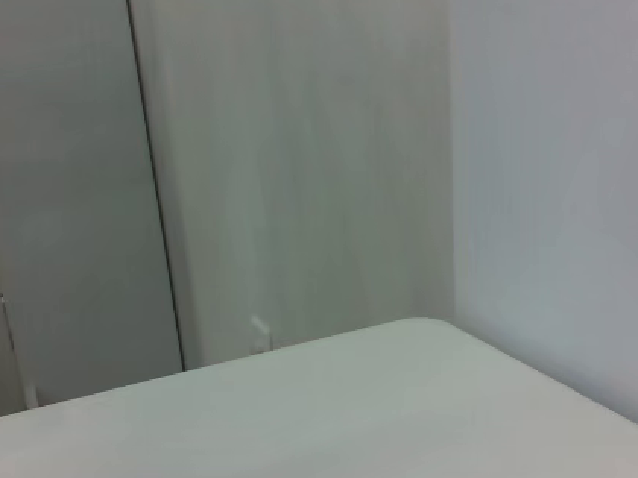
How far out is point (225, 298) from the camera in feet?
6.139

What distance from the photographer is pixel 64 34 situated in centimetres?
200.4

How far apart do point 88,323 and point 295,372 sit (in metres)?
1.582

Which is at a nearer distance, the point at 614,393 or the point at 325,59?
the point at 614,393

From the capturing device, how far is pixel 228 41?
1564 mm

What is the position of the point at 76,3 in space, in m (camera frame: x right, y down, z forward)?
(-0.522, -0.506, 1.998)

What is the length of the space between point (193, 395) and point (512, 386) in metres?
0.230

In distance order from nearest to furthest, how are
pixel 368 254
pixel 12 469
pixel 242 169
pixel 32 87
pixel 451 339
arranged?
pixel 12 469
pixel 451 339
pixel 368 254
pixel 242 169
pixel 32 87

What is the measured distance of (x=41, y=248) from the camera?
2099mm

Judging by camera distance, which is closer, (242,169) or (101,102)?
(242,169)

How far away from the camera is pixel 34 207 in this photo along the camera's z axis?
6.790 feet

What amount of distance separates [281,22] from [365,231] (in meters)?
0.349

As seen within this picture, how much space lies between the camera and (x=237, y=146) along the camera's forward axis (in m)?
1.625

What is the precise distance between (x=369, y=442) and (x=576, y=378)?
0.168 metres

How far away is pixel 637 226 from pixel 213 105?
1205mm

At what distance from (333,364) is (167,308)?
1.588 meters

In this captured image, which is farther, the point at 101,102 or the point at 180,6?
the point at 101,102

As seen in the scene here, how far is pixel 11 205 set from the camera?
2051 millimetres

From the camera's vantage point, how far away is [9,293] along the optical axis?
2.098 meters

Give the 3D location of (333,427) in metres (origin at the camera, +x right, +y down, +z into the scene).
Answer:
(0.010, 0.127, 0.613)

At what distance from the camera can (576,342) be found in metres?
0.653

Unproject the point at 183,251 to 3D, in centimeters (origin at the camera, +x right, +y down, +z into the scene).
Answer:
(-30.9, 2.7, 207.9)

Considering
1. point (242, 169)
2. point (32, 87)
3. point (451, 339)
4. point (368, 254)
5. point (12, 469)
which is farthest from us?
point (32, 87)
